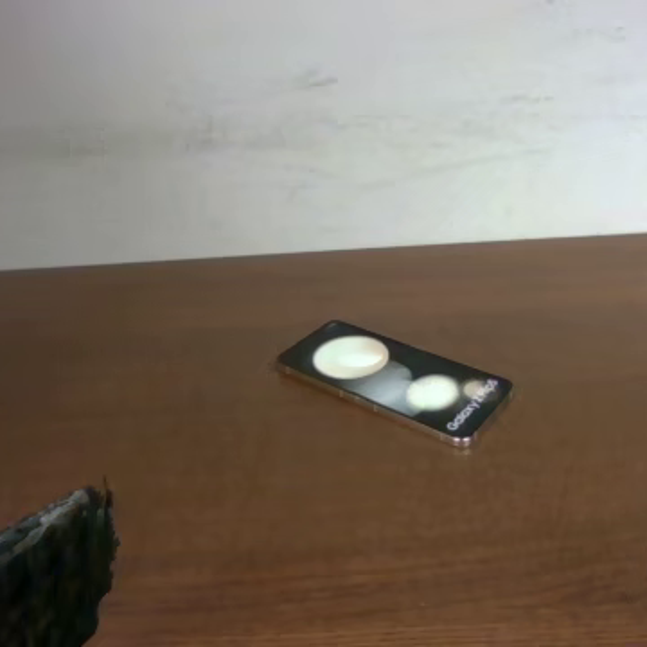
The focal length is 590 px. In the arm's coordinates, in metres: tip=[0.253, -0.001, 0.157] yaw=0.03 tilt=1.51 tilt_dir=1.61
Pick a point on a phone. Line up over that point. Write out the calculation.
Phone: pixel (417, 387)
Going straight down, the gripper lands: below the image
Offset right in the image ≈ 0.004 m
Offset up in the image ≈ 0.268 m
Image right, in the arm's axes = (cos(yaw), sin(yaw)) = (cos(0.03), sin(0.03)) = (1.000, 0.030)
Image up, in the arm's axes = (-sin(yaw), cos(yaw)) = (-0.030, 1.000)
Move = offset right × image right + offset up × image up = 0.004 × (1.000, 0.030) + 0.268 × (-0.030, 1.000) = (-0.004, 0.268) m
New position = tip + move = (0.253, -0.001) + (-0.004, 0.268) = (0.249, 0.267) m
Length of the move = √((-0.004)² + 0.268²) = 0.268 m
Lined up already (within 0.02 m)? 0.268 ≥ 0.02, so no
